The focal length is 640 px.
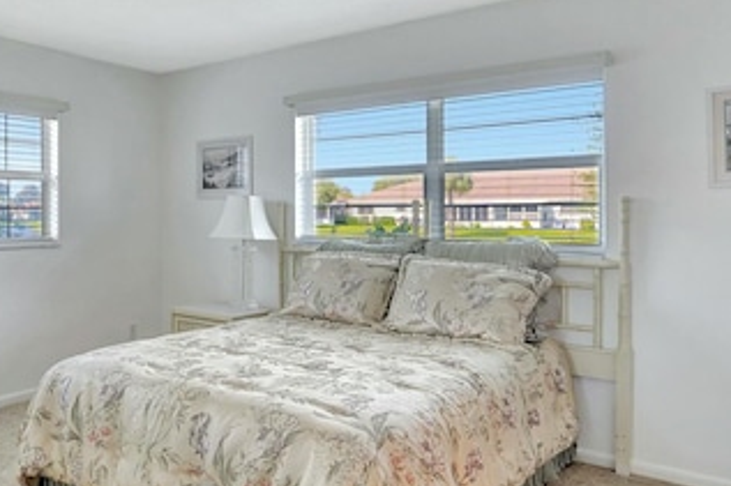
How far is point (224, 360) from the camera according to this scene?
8.11 ft

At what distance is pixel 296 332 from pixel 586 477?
1.48m

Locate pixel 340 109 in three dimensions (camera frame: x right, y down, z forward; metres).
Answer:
(-0.19, -0.85, 4.07)

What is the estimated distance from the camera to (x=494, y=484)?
2415 millimetres

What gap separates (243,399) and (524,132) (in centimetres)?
229

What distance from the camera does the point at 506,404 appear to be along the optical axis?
2638 millimetres

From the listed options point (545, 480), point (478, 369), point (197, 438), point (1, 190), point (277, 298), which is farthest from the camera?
point (277, 298)

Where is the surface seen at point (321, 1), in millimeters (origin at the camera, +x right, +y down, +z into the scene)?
(-249, -1285, 3361)

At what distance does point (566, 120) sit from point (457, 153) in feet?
1.85

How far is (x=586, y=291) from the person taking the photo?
11.4 ft

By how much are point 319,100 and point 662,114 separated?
6.03 feet

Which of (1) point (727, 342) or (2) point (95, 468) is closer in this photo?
(2) point (95, 468)

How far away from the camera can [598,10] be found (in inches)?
134

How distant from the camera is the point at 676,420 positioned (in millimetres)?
3333

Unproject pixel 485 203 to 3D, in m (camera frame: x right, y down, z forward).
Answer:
(0.62, -0.22, 3.75)

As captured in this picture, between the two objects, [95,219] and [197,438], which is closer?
[197,438]

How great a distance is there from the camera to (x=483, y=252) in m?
3.51

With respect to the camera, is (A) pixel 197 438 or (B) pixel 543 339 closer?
(A) pixel 197 438

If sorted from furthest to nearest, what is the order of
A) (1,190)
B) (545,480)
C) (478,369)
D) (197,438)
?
(1,190)
(545,480)
(478,369)
(197,438)

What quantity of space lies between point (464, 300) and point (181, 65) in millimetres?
2817

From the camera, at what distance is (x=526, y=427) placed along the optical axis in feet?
9.14

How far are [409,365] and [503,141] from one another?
1594mm

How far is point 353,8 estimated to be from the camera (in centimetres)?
352
